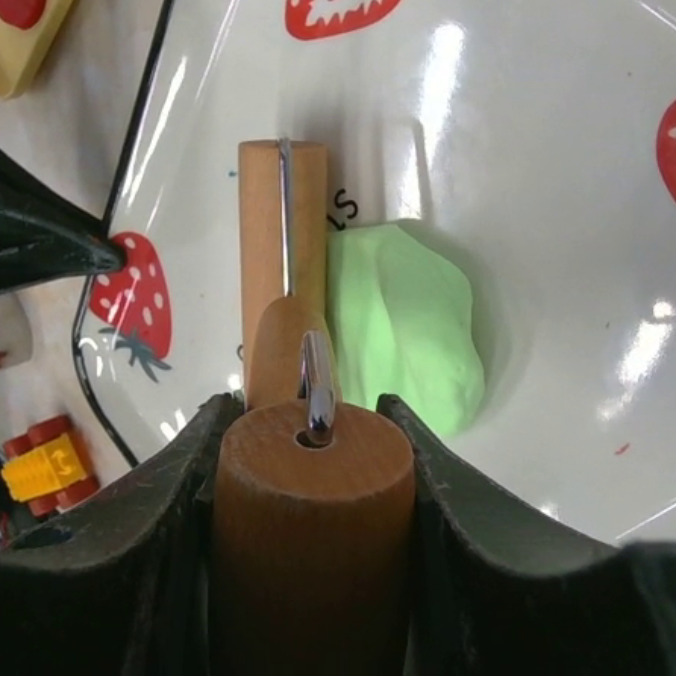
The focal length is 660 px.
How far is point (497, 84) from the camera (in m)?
0.187
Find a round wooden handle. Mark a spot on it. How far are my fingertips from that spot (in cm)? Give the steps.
Where the fingertips would meet: pixel (313, 407), depth ≈ 14.9 cm
Round wooden handle: pixel (314, 505), depth ≈ 8.8 cm
Ahead = object depth - fingertip depth = 8.8 - 14.9 = -6.1 cm
Right of the fingertips ≈ 0.2 cm
Down from the fingertips ≈ 0.5 cm
Straight-line distance = √(ahead² + right² + down²) = √((-6.1)² + 0.2² + 0.5²) = 6.1 cm
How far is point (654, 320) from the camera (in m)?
0.178
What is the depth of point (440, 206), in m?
0.211
